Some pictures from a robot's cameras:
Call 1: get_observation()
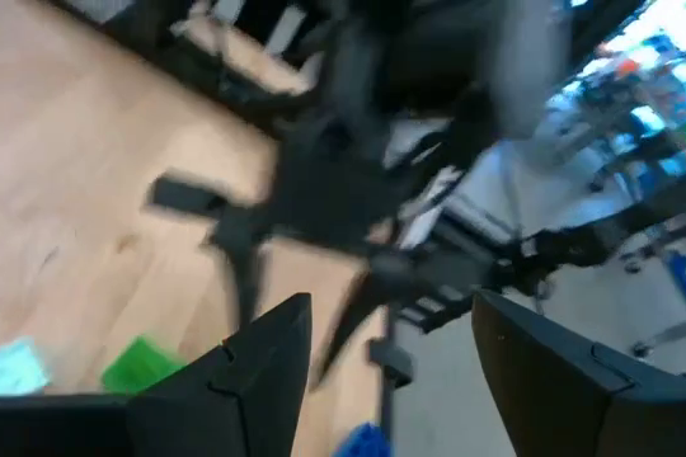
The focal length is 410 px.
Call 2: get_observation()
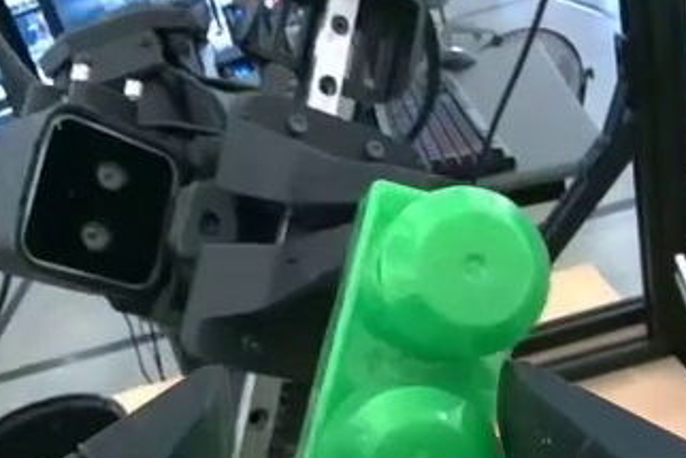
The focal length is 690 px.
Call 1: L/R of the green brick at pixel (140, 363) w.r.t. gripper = left
